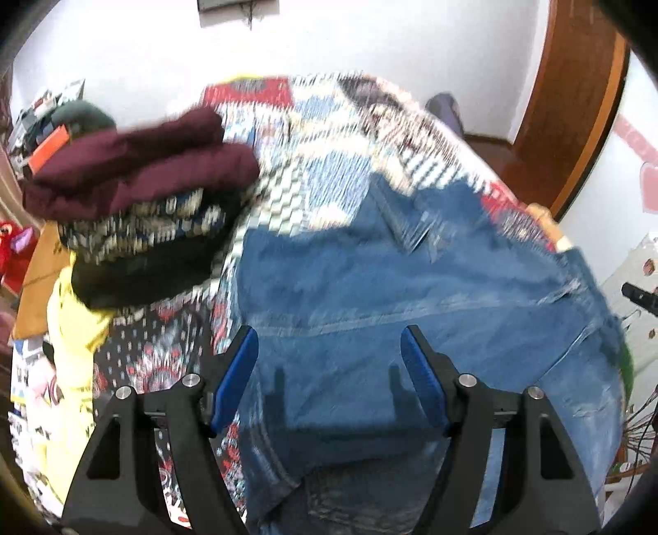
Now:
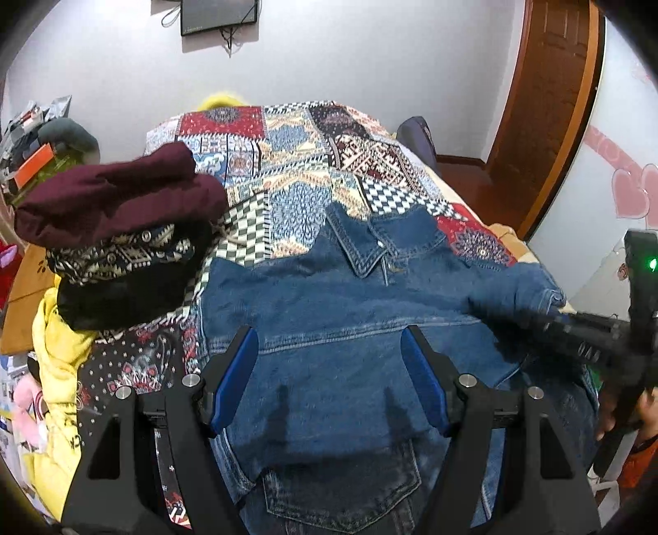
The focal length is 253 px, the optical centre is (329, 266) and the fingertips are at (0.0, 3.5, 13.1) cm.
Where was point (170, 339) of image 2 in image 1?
[196, 318]
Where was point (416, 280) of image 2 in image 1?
[463, 257]
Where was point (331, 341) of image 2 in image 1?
[383, 321]
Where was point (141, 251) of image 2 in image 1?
[165, 221]
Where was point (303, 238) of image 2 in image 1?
[343, 208]
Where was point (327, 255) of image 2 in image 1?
[373, 225]
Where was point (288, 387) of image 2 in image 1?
[339, 372]
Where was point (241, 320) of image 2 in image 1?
[282, 295]
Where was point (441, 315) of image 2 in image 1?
[492, 296]
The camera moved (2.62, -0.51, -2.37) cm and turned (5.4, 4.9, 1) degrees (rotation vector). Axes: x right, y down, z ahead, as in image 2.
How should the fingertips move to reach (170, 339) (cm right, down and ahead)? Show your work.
Match in image 1: (196, 318)
Lens distortion: too large to triangulate
Depth ≈ 27.1 cm
Right of the camera ≈ -20.6 cm
Down from the camera ≈ 9.6 cm
Offset = (right, down, depth) - fingertips = (-20.6, 9.6, 27.1) - (0.0, 3.5, 13.1) = (-20.6, 6.1, 14.0) cm
Between the fingers? no
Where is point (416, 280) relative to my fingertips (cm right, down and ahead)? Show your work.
Match in image 1: (463, 257)
Lens distortion: too large to triangulate
Depth ≈ 31.5 cm
Right of the camera ≈ 11.3 cm
Down from the camera ≈ 1.9 cm
Offset = (right, down, depth) - fingertips = (11.3, 1.9, 31.5) - (0.0, 3.5, 13.1) = (11.3, -1.6, 18.4) cm
Between the fingers? no
